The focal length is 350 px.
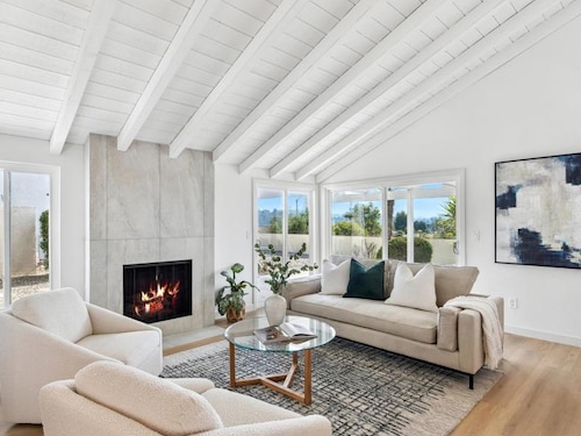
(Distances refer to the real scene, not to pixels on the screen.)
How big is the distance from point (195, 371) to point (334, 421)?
1.34 metres

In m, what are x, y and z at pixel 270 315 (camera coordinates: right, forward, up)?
(-0.18, 2.96, -0.82)

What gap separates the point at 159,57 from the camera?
2.82 metres

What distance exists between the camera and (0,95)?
9.06ft

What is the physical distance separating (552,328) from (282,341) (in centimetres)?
314

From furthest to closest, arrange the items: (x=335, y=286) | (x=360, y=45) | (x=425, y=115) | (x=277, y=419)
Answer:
(x=425, y=115) > (x=335, y=286) > (x=360, y=45) > (x=277, y=419)

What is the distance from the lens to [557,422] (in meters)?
2.36

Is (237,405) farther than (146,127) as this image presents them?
No

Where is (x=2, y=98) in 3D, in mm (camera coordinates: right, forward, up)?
(-2345, 2788, 973)

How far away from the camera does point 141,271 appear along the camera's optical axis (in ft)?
13.1

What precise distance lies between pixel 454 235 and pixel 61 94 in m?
4.59

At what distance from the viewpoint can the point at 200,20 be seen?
2.45 metres

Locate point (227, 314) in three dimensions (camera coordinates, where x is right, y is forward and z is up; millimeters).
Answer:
(-835, 4579, -1261)

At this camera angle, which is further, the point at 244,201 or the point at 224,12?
the point at 244,201

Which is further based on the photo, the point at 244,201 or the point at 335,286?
the point at 244,201

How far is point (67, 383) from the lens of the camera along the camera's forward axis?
1246 millimetres

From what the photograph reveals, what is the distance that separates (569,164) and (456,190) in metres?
1.16

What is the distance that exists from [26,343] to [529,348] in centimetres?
439

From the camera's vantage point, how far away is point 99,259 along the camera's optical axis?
3.61 m

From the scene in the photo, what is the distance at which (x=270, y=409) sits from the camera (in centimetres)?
159

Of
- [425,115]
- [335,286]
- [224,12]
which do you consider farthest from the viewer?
[425,115]

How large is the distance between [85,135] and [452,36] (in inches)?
148

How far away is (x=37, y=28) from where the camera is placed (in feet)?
7.54
